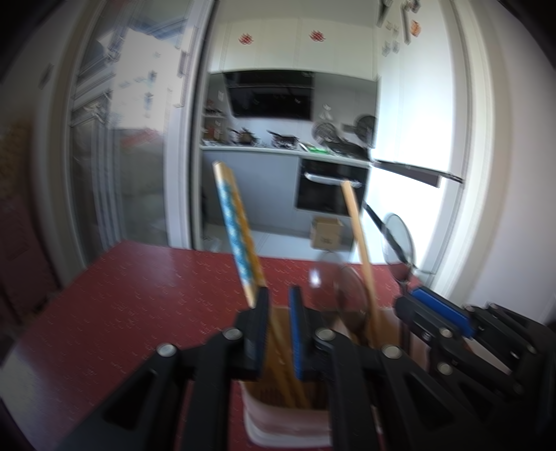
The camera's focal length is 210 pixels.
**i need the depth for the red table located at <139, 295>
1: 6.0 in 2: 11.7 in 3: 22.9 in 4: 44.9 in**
2: 11.7 in

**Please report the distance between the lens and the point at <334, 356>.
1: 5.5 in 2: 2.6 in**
2: 2.6 in

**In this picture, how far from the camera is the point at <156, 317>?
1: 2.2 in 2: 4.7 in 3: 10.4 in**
3: 10.4 in

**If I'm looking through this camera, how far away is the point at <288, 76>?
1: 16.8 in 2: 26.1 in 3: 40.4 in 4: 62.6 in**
4: 62.6 in

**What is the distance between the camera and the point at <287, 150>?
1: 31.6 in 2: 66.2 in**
2: 66.2 in

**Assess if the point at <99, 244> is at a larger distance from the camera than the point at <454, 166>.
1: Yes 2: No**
1: Yes

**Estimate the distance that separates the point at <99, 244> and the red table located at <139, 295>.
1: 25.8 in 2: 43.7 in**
1: 25.8 in

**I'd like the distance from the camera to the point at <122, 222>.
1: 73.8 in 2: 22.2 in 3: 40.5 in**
2: 22.2 in

